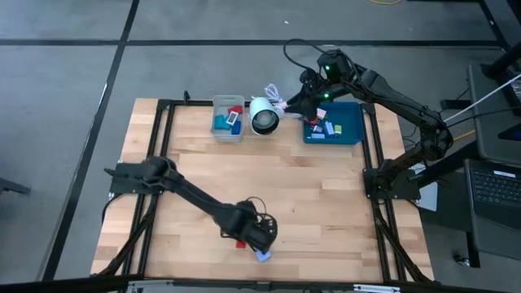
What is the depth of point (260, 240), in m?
0.684
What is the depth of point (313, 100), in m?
0.762
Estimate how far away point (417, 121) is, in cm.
65.6
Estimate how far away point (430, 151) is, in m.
0.679
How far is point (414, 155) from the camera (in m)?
0.761
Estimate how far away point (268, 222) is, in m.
0.817
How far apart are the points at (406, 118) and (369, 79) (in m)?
0.139
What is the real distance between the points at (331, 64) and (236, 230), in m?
0.496
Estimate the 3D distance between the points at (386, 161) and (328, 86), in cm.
38.0
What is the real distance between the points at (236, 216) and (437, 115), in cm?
56.6
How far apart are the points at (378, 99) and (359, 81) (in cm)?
6.9
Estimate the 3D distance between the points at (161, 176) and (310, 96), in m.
0.476
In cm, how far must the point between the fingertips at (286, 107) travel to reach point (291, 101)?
2.9
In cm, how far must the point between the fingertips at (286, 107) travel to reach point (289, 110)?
3.5
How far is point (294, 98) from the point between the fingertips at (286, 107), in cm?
3.8
